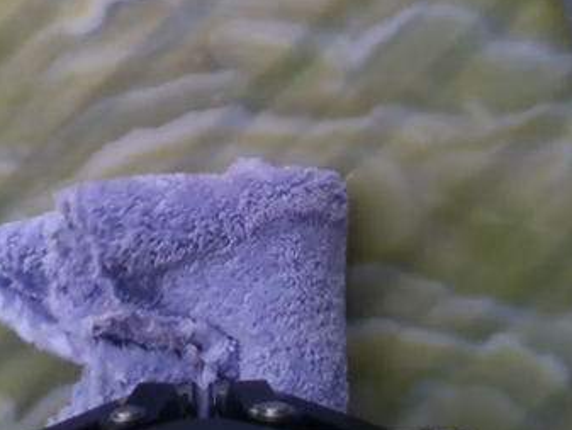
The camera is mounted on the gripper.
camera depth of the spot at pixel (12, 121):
27 cm
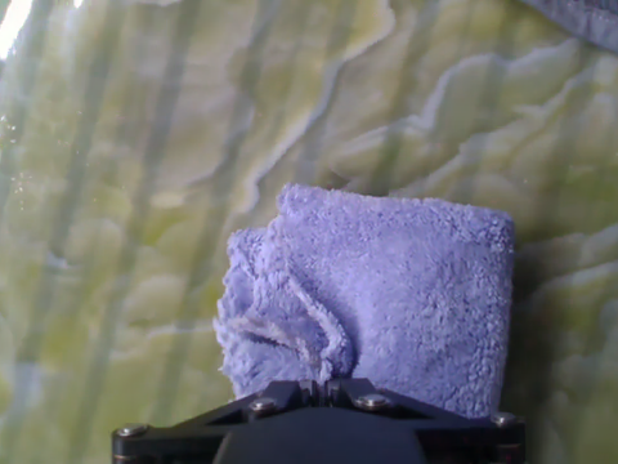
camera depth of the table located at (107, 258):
32 cm
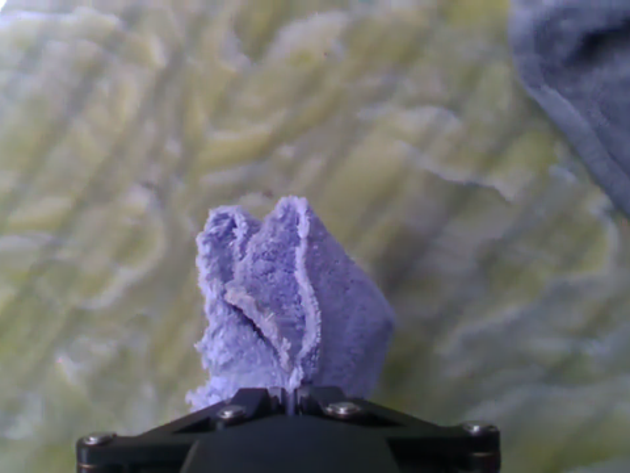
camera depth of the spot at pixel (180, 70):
39 cm
